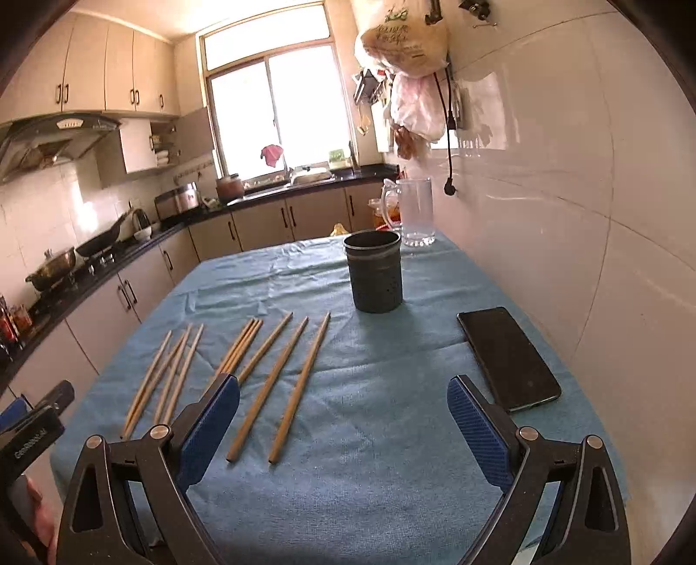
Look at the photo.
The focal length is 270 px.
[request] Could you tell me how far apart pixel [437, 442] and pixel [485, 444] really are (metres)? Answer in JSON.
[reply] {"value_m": 0.146}
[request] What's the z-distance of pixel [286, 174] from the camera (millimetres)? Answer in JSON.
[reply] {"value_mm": 1774}
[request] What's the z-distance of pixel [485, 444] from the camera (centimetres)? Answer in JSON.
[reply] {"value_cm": 7.0}
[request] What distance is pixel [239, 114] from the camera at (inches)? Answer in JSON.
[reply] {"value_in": 67.6}
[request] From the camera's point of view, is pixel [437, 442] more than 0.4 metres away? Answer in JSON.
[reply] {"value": false}
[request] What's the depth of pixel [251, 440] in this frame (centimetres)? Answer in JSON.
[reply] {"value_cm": 21.8}
